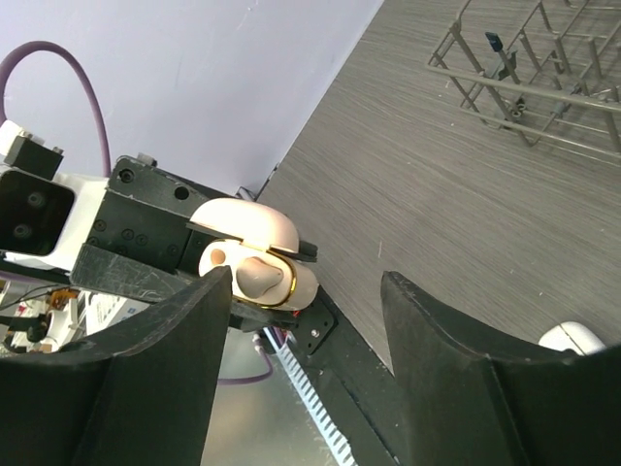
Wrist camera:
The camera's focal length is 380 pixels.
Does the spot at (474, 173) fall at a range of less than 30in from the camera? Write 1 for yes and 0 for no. 1
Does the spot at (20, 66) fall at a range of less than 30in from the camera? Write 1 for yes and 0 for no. 1
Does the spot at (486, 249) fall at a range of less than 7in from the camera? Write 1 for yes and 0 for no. 0
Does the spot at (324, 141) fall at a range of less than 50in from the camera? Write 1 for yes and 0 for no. 1
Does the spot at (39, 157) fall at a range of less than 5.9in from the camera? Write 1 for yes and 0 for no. 0
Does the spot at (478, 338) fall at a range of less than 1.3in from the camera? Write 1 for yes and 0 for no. 0
